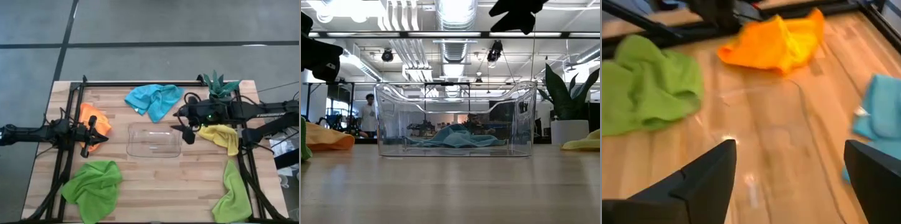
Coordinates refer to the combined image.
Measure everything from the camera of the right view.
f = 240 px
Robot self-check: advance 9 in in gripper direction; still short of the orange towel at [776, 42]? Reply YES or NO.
YES
